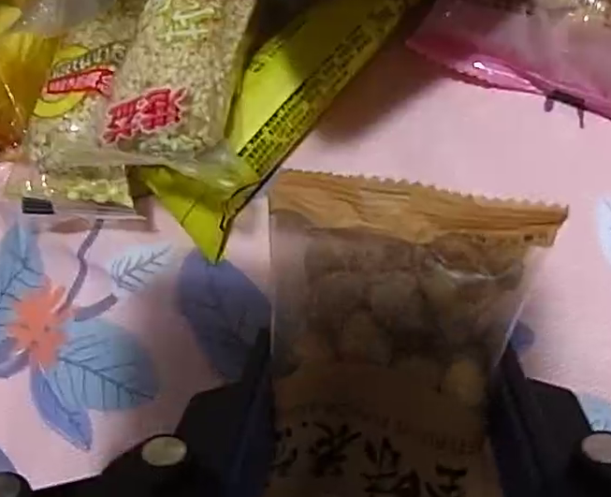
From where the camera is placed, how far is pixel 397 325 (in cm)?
10.4

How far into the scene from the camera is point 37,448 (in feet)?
0.50

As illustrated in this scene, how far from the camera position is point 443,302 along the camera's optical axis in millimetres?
103

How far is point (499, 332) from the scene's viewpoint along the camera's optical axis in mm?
101

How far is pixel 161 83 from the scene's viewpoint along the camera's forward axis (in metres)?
0.12

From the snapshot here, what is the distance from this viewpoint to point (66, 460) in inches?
5.82

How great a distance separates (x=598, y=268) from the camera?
126 millimetres

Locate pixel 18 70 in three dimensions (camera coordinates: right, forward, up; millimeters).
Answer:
(-87, 150, 50)

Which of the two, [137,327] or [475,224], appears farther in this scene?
[137,327]

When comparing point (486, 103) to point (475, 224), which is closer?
point (475, 224)

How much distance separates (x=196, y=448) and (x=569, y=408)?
6.0 cm

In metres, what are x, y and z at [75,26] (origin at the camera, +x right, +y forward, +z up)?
(-0.061, 0.132, 0.055)

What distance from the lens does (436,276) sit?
104 mm

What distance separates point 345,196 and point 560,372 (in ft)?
0.21

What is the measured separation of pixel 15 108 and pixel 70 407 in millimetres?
90

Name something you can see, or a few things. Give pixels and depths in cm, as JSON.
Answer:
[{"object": "brown snack packet", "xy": [392, 322], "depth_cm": 10.4}]

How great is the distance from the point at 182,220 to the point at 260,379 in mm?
59

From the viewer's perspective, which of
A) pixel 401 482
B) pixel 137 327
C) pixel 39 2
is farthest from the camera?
pixel 137 327
